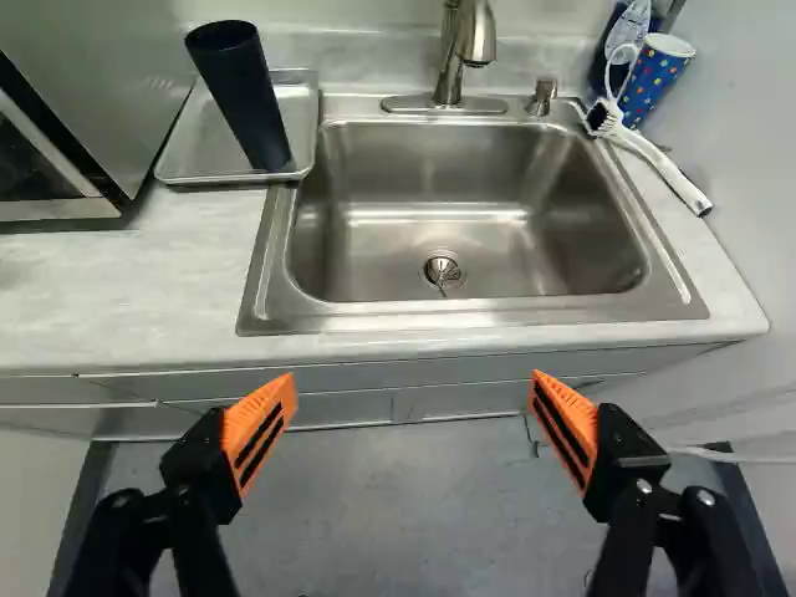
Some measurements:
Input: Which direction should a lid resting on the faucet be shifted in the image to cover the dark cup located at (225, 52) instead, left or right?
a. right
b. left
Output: b
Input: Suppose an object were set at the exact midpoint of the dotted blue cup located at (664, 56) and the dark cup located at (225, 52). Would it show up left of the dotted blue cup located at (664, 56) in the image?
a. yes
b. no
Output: a
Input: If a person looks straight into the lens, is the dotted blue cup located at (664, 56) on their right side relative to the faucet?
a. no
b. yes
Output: a
